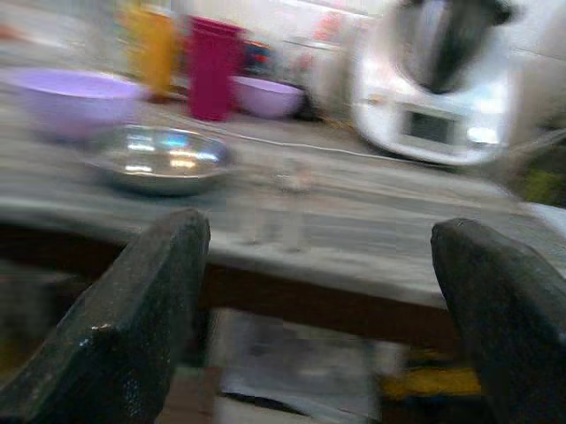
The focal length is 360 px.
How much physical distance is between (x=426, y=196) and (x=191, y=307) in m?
0.458

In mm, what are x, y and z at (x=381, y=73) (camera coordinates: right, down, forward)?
(187, -253, 683)

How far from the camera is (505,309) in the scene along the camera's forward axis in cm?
6.8

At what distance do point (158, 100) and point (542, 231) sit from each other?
653 millimetres

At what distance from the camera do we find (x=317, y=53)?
819mm

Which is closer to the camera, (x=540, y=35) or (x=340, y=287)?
(x=340, y=287)

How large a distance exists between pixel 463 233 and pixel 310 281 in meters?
0.215

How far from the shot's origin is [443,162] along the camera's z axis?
2.115 ft

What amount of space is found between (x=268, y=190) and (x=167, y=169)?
11.1 cm

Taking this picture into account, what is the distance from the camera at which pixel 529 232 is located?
0.447m

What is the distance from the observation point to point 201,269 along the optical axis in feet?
0.329

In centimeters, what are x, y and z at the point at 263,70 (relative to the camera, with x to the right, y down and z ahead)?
(-4.6, -31.6, 83.1)

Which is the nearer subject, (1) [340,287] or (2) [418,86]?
(1) [340,287]

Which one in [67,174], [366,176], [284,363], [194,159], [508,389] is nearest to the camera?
[508,389]

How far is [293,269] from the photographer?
289 mm

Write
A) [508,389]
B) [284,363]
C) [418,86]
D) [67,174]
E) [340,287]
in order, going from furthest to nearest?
[284,363], [418,86], [67,174], [340,287], [508,389]

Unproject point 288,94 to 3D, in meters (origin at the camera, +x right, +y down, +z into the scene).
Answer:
(0.011, -0.224, 0.721)

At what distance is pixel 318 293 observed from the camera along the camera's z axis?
30.1cm

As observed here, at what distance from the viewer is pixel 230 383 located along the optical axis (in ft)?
2.530

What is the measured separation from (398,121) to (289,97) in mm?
220

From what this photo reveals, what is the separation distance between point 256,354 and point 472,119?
661 mm

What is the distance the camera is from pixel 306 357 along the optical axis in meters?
0.824

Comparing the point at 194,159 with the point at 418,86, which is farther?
the point at 418,86
